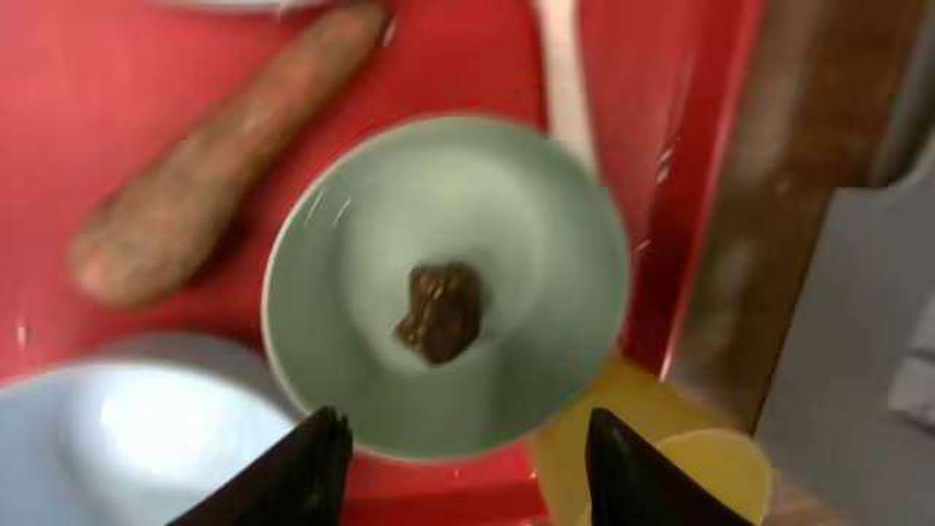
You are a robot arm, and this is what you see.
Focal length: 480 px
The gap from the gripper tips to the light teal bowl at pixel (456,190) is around 4 inches.
